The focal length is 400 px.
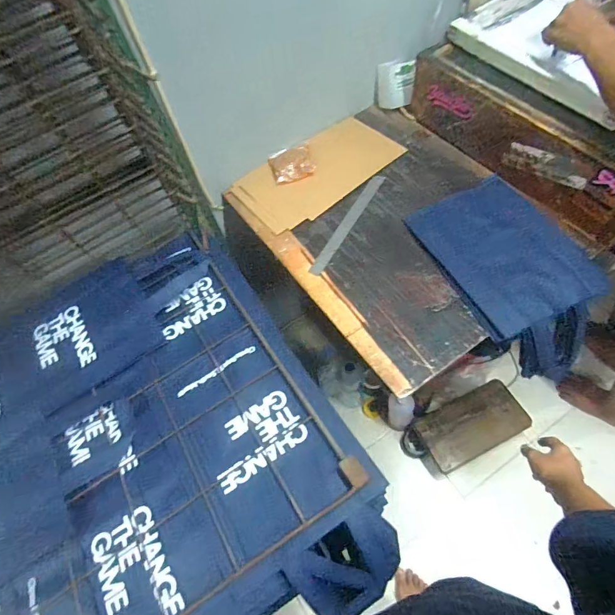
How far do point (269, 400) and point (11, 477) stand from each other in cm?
43.4

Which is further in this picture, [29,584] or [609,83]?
[609,83]

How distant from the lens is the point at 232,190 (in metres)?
1.053

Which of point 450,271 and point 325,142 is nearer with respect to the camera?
point 450,271

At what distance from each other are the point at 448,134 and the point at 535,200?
28.6 cm

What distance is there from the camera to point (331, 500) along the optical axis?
0.557m

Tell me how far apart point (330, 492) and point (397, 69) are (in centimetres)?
100.9

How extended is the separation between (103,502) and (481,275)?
77.1cm

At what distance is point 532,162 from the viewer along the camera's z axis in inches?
33.23

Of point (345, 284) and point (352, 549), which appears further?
point (345, 284)

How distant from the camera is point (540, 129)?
0.784 m

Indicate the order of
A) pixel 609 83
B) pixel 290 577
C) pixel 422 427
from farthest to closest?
1. pixel 422 427
2. pixel 609 83
3. pixel 290 577

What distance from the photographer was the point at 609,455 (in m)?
1.368

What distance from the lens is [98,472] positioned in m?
0.628

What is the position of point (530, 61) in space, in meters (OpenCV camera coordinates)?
(0.480, -0.528, 0.859)

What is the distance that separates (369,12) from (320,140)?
0.394m

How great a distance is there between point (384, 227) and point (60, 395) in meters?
0.730

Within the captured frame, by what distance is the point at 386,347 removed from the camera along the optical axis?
755 millimetres

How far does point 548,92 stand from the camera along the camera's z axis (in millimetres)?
802

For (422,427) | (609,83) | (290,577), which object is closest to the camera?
(290,577)

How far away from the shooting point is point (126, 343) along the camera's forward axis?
73.7 centimetres

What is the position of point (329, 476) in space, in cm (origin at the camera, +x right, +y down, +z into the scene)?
(3.2, 24.5, 57.7)

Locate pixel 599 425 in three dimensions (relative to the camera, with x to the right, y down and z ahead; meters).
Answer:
(1.006, 0.407, 1.373)
